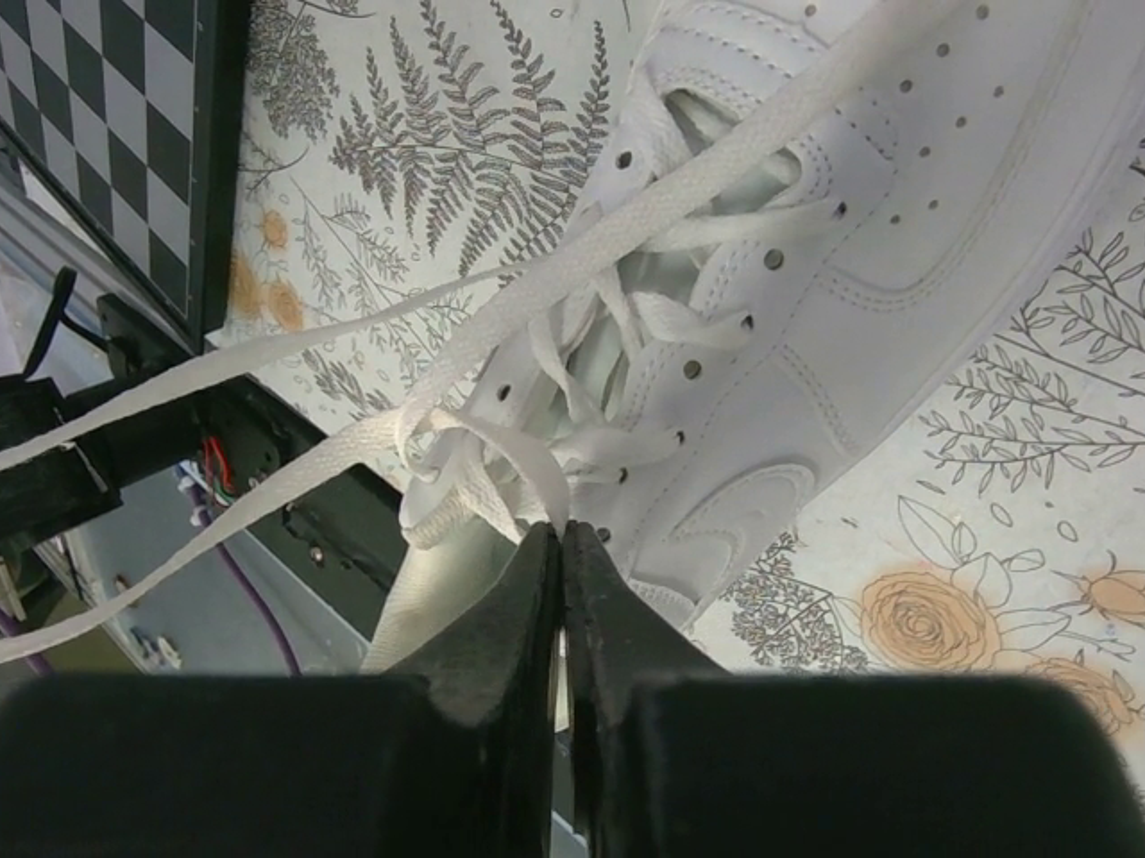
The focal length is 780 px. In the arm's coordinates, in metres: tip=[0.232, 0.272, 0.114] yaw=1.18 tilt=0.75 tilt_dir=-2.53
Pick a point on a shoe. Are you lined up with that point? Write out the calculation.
Shoe: pixel (857, 168)
Spot straight below the gripper: (607, 499)
Offset right in the image ≈ 0.030 m
Offset up in the image ≈ 0.064 m
Image right, in the arm's axes = (cos(yaw), sin(yaw)) = (cos(1.18), sin(1.18)) = (0.381, 0.925)
Image up, in the arm's axes = (-sin(yaw), cos(yaw)) = (-0.925, 0.381)
Move = offset right * image right + offset up * image up = 0.030 * (0.381, 0.925) + 0.064 * (-0.925, 0.381) = (-0.048, 0.052) m
New position = tip + move = (0.232, 0.272) + (-0.048, 0.052) = (0.184, 0.324) m
Distance to move = sqrt((-0.048)^2 + 0.052^2) = 0.071 m
Lined up (within 0.02 m)? 0.071 >= 0.02, so no
